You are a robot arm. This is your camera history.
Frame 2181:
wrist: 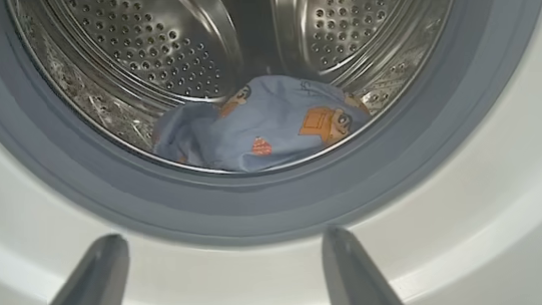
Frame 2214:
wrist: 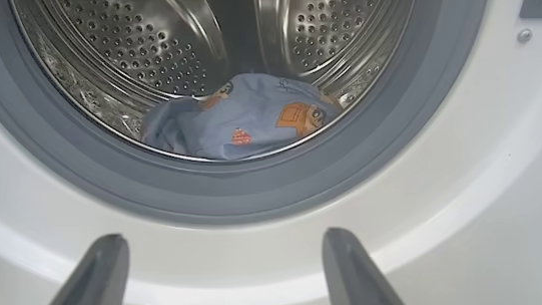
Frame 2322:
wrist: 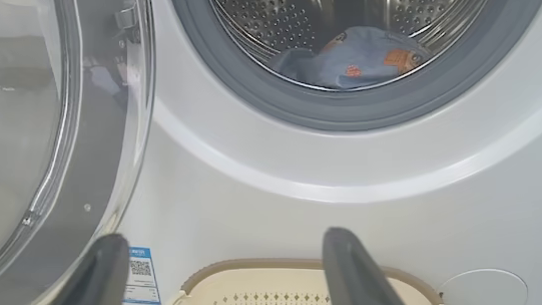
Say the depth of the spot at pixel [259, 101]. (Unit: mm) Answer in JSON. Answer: {"value_mm": 480}
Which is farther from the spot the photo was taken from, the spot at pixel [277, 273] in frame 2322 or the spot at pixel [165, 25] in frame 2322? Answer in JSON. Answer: {"value": "spot at pixel [277, 273] in frame 2322"}
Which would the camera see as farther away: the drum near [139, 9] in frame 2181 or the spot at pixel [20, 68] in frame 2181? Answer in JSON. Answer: {"value": "drum near [139, 9] in frame 2181"}
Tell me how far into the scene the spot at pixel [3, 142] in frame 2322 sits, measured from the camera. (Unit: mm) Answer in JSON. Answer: {"value_mm": 297}
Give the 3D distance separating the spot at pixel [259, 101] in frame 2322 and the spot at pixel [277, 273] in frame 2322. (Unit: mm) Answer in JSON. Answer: {"value_mm": 201}
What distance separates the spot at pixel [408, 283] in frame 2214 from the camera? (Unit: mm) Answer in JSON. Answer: {"value_mm": 391}
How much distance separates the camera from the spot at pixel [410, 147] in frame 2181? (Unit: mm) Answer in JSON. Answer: {"value_mm": 305}
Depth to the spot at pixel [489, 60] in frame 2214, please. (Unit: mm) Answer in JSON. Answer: {"value_mm": 314}
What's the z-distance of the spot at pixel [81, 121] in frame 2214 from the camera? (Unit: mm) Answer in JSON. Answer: {"value_mm": 351}
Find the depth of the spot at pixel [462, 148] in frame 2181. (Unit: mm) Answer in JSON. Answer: {"value_mm": 308}
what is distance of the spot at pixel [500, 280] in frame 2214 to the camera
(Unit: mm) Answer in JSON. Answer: {"value_mm": 399}
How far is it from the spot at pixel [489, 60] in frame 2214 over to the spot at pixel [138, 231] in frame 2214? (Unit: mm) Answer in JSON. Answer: {"value_mm": 268}
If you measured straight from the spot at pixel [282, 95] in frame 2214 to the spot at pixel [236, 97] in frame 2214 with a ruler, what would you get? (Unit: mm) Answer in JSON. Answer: {"value_mm": 42}
